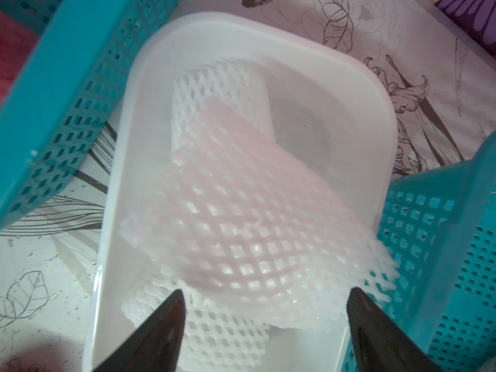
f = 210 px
Operator: How do I reposition the tool tip sideways and up or down so it's aimed at the white tray at pixel column 296, row 42 (centimeters)? Return JSON. Count right and up as positive.
Robot: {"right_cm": 1.6, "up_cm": 10.1}
Operator: How far in front of the tool tip does the white tray at pixel column 296, row 42 sit along the gripper's pointing direction, ignoring sideways offset (centimeters)? Return JSON.
Robot: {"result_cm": 7.8}
